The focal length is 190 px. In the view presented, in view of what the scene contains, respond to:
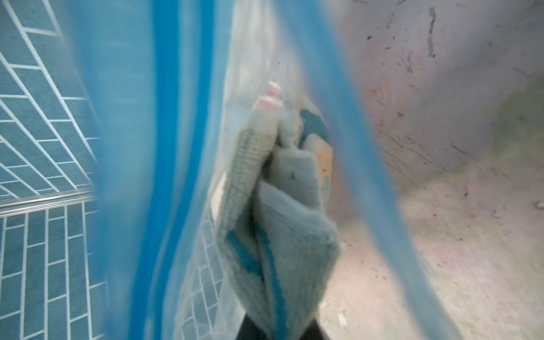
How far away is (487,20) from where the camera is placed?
10.6cm

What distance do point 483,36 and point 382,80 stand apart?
0.185 feet

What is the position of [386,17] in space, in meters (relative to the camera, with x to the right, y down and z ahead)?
(0.086, -0.114, 0.147)

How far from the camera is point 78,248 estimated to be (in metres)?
0.586

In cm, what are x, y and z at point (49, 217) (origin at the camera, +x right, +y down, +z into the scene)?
(-69.4, 11.8, 58.8)

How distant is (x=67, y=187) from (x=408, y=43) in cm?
89.3

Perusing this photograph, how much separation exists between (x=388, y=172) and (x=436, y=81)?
68 mm

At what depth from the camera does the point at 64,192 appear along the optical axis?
61.4 cm

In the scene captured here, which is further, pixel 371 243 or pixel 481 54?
pixel 371 243

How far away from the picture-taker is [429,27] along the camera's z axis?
12.7 centimetres

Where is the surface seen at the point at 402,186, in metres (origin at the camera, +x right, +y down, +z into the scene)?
(0.104, 0.007, 0.156)

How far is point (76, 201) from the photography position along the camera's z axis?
0.632 m

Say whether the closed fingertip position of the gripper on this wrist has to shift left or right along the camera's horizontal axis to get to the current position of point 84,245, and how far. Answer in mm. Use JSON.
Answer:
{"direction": "left", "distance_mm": 594}

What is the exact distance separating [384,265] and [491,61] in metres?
0.158

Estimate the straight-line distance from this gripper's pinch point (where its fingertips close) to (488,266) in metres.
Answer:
0.138

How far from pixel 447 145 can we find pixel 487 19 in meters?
0.066

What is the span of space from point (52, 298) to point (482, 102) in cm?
90.3

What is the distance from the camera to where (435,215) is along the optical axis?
0.461 feet

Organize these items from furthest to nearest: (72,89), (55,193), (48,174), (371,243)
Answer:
(55,193) > (48,174) > (72,89) > (371,243)

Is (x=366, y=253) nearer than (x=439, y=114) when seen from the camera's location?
No

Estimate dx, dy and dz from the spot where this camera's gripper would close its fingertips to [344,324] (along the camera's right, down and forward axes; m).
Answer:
(0.086, 0.122, 0.144)

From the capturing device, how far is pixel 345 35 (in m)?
0.175

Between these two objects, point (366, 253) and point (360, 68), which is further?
point (366, 253)

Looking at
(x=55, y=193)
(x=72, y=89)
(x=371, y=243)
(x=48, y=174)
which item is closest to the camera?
(x=371, y=243)

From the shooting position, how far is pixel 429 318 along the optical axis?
0.507 ft

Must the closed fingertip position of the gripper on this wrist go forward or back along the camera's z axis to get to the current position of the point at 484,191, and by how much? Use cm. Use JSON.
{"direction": "forward", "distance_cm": 2.2}

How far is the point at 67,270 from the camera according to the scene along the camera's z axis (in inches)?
21.87
